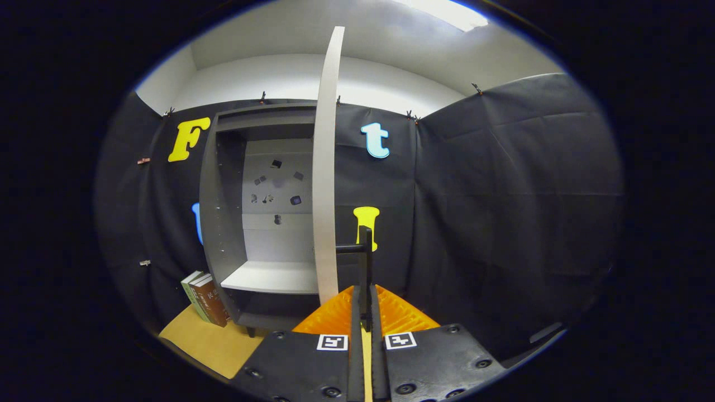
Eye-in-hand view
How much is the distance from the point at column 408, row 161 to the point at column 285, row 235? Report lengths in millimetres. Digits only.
318
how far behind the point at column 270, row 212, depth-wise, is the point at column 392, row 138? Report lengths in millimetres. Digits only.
179
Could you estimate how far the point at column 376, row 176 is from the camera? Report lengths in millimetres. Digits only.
371
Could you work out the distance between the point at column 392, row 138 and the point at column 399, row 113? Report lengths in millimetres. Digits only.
87
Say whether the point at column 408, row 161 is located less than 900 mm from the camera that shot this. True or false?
true
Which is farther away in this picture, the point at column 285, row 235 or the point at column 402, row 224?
point at column 402, row 224
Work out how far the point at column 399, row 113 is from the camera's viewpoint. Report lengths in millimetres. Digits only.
383
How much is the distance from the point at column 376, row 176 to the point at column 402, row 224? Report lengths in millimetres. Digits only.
132
